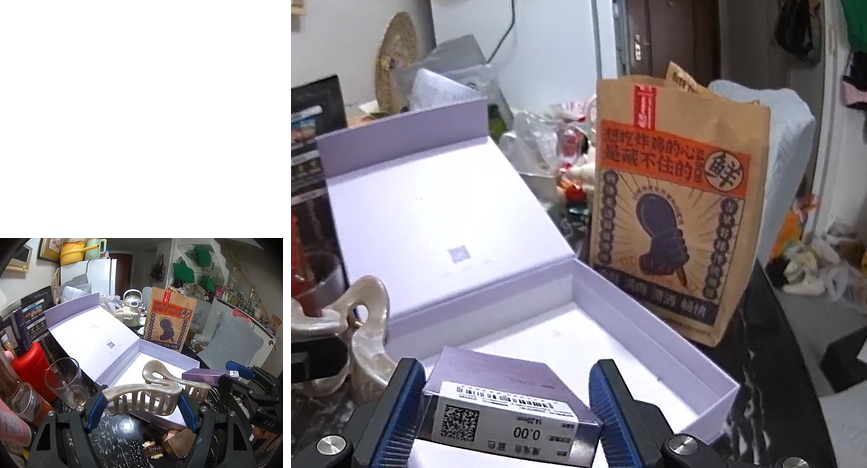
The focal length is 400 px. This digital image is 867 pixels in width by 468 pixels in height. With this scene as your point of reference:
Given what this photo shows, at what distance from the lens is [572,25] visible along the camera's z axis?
979mm

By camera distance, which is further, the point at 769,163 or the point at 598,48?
the point at 598,48

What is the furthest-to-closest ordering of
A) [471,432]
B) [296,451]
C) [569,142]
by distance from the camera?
[569,142] > [296,451] > [471,432]

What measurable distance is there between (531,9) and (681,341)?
3.182ft

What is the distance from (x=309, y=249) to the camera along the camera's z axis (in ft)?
1.380

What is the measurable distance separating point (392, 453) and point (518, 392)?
0.044 meters

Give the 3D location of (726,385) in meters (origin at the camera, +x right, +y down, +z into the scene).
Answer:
(0.114, 0.109, 0.267)

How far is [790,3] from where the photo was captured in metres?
1.717

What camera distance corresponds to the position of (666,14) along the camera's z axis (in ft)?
11.114

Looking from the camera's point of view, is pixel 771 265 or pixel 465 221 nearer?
pixel 465 221

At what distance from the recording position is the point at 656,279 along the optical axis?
381 millimetres

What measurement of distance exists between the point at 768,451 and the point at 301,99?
2.015ft

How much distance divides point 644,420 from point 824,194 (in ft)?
6.941

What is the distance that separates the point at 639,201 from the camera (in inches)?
14.43

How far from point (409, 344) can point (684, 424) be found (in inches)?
10.05

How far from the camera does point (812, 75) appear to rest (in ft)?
5.872

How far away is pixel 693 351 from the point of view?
0.294m

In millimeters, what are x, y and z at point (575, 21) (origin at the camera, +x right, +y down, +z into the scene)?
(10, -576, 973)

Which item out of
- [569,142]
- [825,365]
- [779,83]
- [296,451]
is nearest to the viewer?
[296,451]

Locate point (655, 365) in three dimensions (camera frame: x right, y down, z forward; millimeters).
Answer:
(70, 114, 336)

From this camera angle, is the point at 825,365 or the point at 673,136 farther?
the point at 825,365

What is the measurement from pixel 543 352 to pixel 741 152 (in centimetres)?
25.1

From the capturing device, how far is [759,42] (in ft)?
8.434
